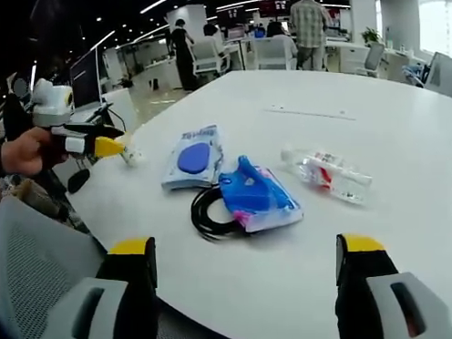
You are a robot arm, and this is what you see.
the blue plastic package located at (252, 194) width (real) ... 0.08 m
